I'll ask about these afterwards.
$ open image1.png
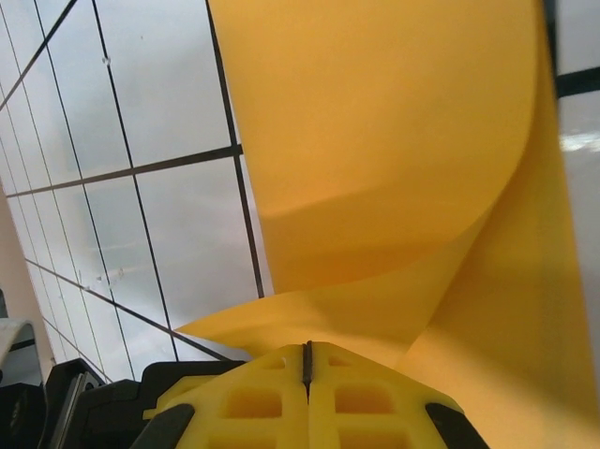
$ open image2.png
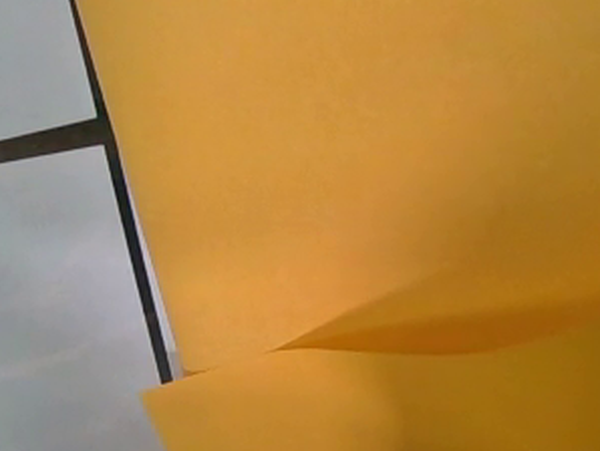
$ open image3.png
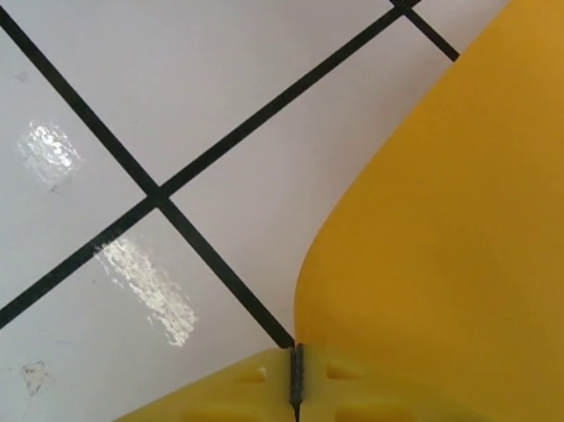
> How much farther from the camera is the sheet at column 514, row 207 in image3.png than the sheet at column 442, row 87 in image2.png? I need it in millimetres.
67 millimeters
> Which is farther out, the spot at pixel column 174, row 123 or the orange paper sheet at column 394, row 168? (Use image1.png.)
the spot at pixel column 174, row 123
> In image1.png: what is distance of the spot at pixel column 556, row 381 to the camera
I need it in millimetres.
80 millimeters
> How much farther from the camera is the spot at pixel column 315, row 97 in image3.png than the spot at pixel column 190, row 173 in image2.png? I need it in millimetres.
47 millimeters
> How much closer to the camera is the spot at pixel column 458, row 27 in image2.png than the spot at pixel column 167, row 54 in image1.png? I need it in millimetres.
84 millimeters
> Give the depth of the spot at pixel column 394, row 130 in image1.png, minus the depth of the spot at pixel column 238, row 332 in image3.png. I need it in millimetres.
-43 millimeters
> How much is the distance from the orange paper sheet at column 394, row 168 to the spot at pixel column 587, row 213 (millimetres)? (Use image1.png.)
41 millimeters
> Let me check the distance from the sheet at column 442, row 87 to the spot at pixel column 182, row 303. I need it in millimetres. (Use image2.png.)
58 millimeters
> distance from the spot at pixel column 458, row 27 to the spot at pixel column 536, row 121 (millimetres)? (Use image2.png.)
12 millimeters
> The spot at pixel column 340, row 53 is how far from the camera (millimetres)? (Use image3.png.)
161 millimeters
